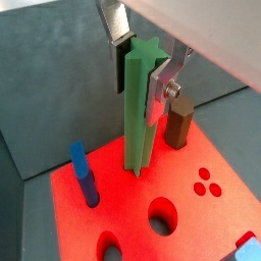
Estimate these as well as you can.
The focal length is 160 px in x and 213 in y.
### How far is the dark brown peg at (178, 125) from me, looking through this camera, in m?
0.213m.

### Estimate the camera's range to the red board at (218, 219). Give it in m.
0.186m.

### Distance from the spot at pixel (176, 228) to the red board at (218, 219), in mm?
51mm.

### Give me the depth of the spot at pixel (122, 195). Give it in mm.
208mm.

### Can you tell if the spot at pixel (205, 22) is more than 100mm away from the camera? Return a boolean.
False

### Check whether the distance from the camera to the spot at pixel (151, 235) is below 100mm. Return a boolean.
False

